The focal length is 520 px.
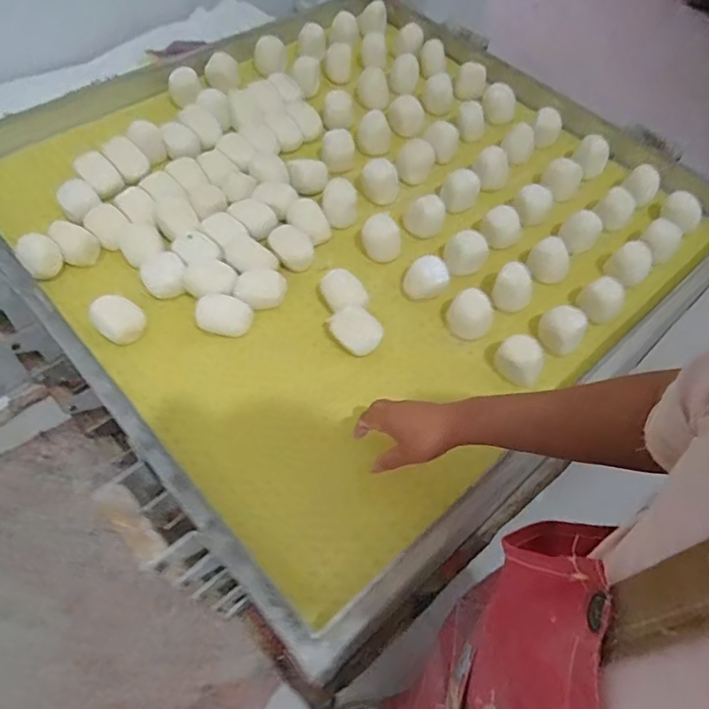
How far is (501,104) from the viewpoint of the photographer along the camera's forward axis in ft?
3.511

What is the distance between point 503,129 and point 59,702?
1595 mm

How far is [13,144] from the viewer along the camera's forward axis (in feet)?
3.701

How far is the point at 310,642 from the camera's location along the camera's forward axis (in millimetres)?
501

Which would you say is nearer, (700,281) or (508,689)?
(508,689)

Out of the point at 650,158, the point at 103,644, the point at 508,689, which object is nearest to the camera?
the point at 508,689

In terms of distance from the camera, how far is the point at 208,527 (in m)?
0.561

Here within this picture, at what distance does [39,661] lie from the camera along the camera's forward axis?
120.9cm

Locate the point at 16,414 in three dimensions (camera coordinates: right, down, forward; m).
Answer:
(-0.996, 0.183, 1.575)

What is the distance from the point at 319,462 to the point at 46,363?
602 mm

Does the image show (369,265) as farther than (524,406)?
Yes

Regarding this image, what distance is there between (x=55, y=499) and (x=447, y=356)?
3.988 feet

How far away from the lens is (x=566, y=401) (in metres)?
0.445

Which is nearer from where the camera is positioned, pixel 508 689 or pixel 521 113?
pixel 508 689

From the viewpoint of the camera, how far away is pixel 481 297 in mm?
744

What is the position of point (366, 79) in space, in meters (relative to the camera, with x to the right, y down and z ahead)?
(0.028, -0.557, 1.099)

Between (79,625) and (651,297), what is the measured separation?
1.438 meters

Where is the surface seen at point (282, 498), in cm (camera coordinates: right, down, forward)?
(-8.7, 17.8, 63.1)

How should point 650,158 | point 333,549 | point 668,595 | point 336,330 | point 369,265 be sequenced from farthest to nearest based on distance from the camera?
point 650,158, point 369,265, point 336,330, point 333,549, point 668,595

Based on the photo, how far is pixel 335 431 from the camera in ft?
2.235

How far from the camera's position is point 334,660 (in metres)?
0.500

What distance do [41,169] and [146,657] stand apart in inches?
42.90

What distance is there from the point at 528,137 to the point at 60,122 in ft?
3.181
